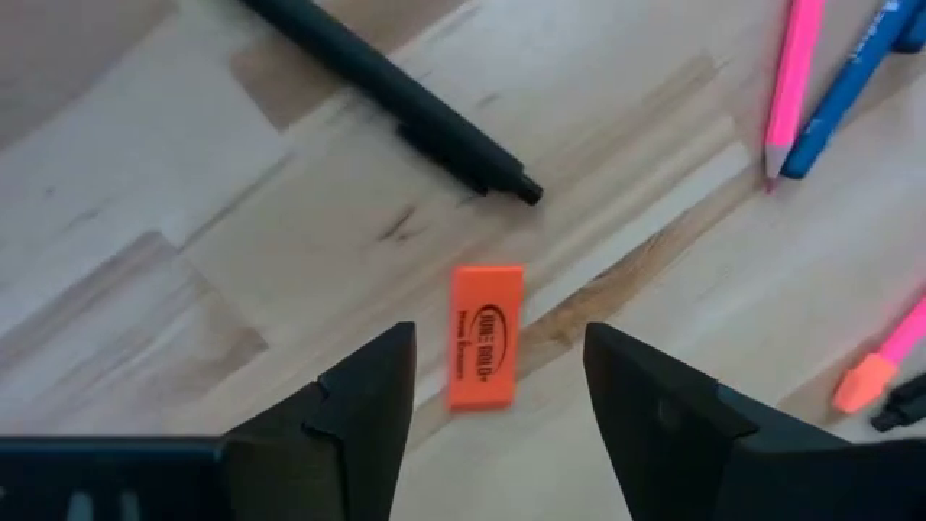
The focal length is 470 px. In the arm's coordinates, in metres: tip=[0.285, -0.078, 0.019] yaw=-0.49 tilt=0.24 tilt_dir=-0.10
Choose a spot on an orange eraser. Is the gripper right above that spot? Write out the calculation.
Orange eraser: pixel (486, 294)
Spot straight below the gripper: (478, 304)
Offset right in the picture ~ 0.003 m
Offset up in the picture ~ 0.003 m
Picture right, in the arm's axes = (cos(yaw), sin(yaw)) = (cos(-0.49), sin(-0.49)) = (0.882, -0.471)
Picture up, in the arm's axes = (-sin(yaw), cos(yaw)) = (0.471, 0.882)
Move = offset right * picture right + offset up * picture up = 0.003 * (0.882, -0.471) + 0.003 * (0.471, 0.882) = (0.004, 0.001) m
New position = tip + move = (0.285, -0.078) + (0.004, 0.001) = (0.289, -0.077) m
Length of the move = sqrt(0.004**2 + 0.001**2) = 0.004 m
Lined up (within 0.02 m)? 0.004 < 0.02, so yes
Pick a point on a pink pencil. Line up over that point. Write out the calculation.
Pink pencil: pixel (796, 65)
Spot straight below the gripper: (478, 304)
Offset right in the picture ~ 0.099 m
Offset up in the picture ~ 0.069 m
Picture right, in the arm's axes = (cos(yaw), sin(yaw)) = (cos(-0.49), sin(-0.49)) = (0.882, -0.471)
Picture up, in the arm's axes = (-sin(yaw), cos(yaw)) = (0.471, 0.882)
Move = offset right * picture right + offset up * picture up = 0.099 * (0.882, -0.471) + 0.069 * (0.471, 0.882) = (0.120, 0.014) m
New position = tip + move = (0.285, -0.078) + (0.120, 0.014) = (0.405, -0.064) m
Length of the move = sqrt(0.120**2 + 0.014**2) = 0.121 m
Lined up to begin with (within 0.02 m)? 0.121 >= 0.02, so no
